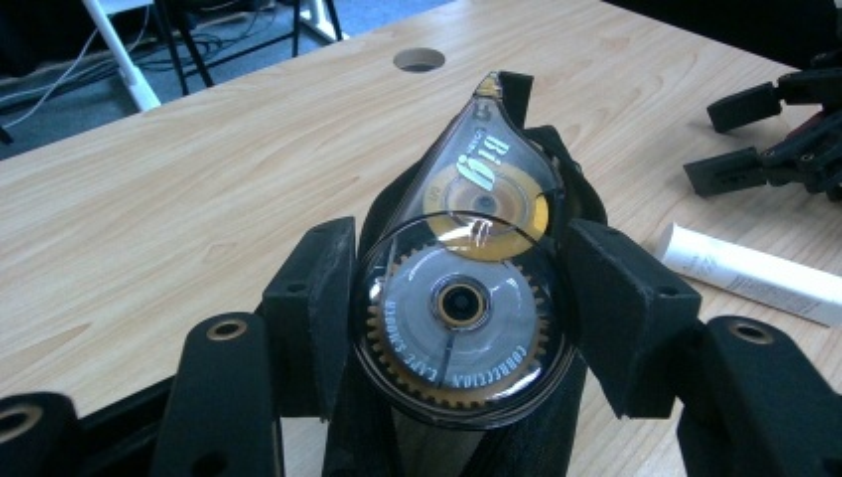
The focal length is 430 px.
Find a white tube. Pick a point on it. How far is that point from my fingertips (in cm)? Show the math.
Where the fingertips would meet: pixel (457, 267), depth ≈ 11.4 cm
White tube: pixel (781, 283), depth ≈ 21.5 cm
Forward = object depth - fingertip depth = 21.5 - 11.4 = 10.1 cm
Right of the fingertips ≈ 17.1 cm
Down from the fingertips ≈ 1.5 cm
Distance = sqrt(forward^2 + right^2 + down^2) = sqrt(10.1^2 + 17.1^2 + 1.5^2) = 19.9 cm
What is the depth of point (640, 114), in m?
0.346
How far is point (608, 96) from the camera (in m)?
0.363
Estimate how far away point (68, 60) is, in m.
1.673
